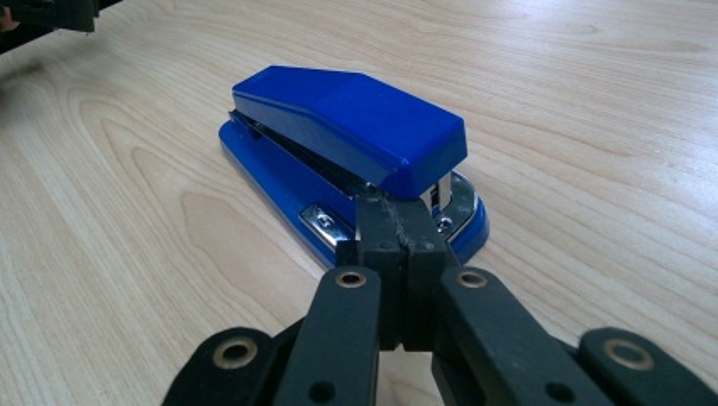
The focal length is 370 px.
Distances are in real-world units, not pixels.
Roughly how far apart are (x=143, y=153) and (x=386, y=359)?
6.84 inches

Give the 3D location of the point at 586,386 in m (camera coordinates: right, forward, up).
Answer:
(0.030, 0.047, -0.024)

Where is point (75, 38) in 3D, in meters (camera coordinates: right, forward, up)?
(-0.259, 0.334, 0.151)

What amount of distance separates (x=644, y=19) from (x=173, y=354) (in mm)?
289

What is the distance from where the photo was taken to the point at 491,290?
0.069 meters

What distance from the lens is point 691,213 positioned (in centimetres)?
12.8

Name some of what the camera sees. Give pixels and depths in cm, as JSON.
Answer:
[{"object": "blue stapler", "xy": [347, 144], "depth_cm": 9.5}]

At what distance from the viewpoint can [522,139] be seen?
164mm

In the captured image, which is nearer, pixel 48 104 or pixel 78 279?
pixel 78 279

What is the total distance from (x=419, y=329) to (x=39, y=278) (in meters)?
0.168

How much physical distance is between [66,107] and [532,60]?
0.987ft

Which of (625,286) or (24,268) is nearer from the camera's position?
(625,286)

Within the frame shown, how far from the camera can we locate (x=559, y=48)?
204 millimetres

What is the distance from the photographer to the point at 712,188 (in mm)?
133

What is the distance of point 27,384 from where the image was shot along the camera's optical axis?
0.413ft

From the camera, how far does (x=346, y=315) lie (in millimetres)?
61

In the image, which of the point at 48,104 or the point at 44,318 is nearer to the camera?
the point at 44,318

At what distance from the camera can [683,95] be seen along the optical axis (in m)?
0.165
